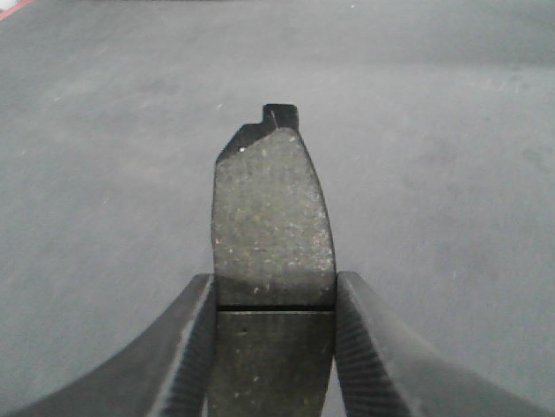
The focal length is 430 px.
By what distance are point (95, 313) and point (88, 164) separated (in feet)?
0.767

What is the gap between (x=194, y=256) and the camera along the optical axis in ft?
1.429

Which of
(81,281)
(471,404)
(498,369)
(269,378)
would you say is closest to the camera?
(471,404)

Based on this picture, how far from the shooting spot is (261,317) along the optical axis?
11.9cm

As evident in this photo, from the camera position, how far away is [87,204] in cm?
50.5

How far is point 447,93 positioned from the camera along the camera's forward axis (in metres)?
0.612

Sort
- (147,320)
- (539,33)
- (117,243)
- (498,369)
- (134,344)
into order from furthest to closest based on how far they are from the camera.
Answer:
(539,33), (117,243), (147,320), (498,369), (134,344)

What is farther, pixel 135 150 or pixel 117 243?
pixel 135 150

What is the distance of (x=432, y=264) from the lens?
40.4 centimetres

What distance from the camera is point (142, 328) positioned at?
1.257 feet

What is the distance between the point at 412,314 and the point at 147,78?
22.18 inches

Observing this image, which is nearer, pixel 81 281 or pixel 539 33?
pixel 81 281

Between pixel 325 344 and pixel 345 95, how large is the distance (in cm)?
55.2

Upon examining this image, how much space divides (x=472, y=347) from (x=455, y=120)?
12.58 inches

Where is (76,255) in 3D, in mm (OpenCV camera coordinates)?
(-207, 48, 452)

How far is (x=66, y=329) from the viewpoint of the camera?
0.391 meters

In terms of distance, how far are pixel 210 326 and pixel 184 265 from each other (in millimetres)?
326

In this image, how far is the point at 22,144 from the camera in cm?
60.8

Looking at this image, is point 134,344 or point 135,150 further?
point 135,150

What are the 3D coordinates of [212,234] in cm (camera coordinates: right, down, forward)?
(-1.7, 0.7, 11.7)

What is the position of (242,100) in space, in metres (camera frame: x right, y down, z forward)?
(-0.052, -0.161, 0.642)

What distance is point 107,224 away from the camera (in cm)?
48.0

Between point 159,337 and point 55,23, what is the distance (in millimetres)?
1046
